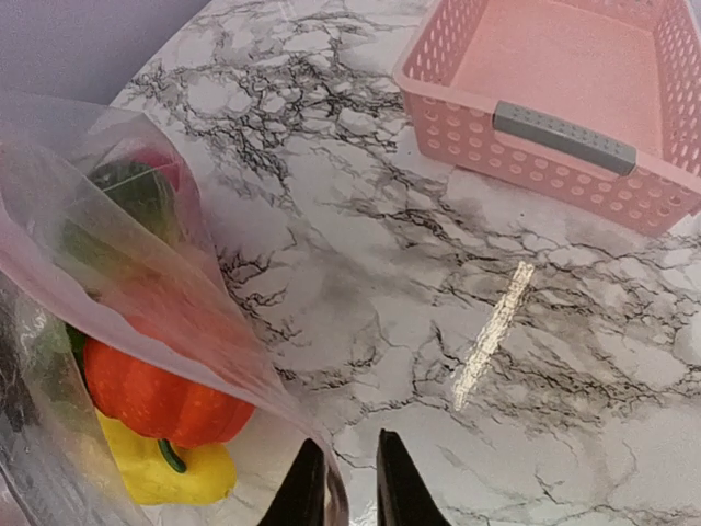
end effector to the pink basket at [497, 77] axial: 26.1 centimetres
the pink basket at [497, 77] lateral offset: right by 13.3 centimetres
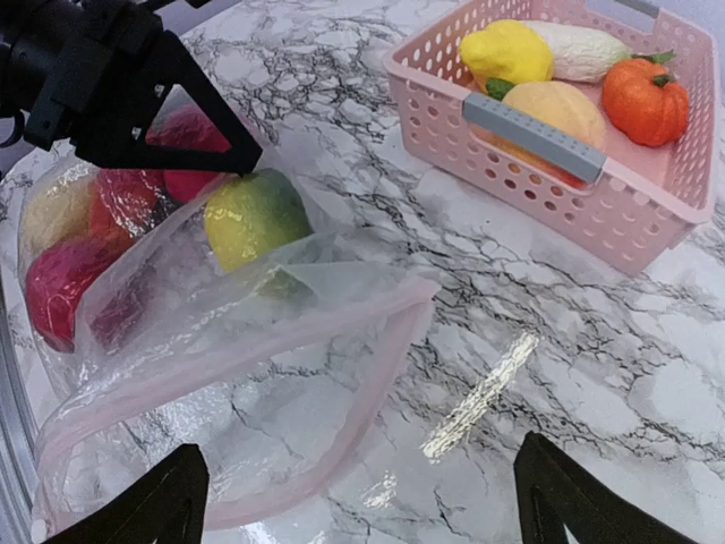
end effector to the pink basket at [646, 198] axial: 9.2 centimetres
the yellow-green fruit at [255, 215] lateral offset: left by 5.1 centimetres
